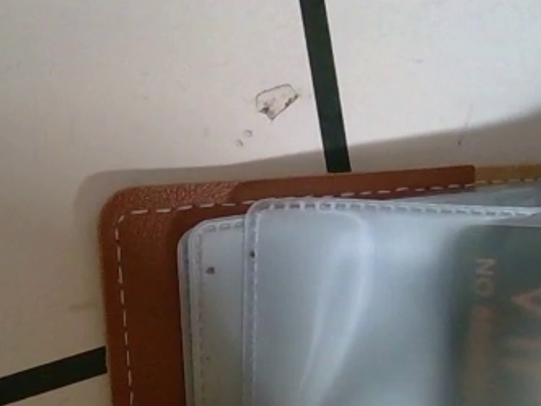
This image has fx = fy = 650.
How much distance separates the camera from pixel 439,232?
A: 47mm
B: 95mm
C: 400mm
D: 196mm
B
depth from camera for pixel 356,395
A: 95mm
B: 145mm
A
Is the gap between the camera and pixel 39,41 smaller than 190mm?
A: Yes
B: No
A
